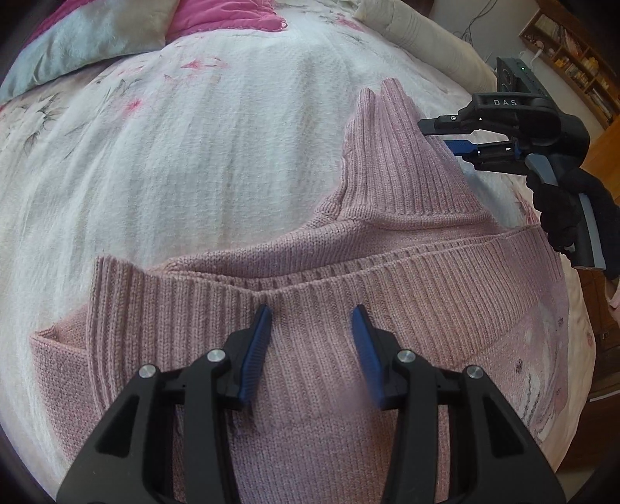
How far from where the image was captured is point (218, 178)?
0.444 feet

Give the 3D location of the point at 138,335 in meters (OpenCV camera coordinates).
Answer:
(-0.076, 0.035, 0.080)

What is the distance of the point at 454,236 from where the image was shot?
16.2 centimetres

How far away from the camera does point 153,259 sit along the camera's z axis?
11.1cm

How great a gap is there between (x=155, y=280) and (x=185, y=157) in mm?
86

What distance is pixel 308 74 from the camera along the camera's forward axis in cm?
18.3

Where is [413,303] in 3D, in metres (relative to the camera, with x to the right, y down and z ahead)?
(0.059, 0.028, 0.127)

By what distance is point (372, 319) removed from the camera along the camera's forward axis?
0.389 ft

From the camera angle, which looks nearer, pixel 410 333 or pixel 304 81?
pixel 410 333

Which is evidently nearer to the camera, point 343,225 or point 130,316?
point 130,316

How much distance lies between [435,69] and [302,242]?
34.14 inches

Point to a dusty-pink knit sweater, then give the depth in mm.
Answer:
[318,349], 106 mm

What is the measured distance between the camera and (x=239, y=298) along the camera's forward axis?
107mm

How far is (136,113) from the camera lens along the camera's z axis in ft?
0.426

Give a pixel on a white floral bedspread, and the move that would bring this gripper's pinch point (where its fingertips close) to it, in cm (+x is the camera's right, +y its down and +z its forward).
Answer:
(194, 155), offset (-7.7, -10.1, 0.4)

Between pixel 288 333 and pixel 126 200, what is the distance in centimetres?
12.8

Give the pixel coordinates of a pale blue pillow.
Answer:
[89, 39]

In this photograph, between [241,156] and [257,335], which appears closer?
[257,335]

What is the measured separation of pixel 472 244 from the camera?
161 mm

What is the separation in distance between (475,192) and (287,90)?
0.217 metres
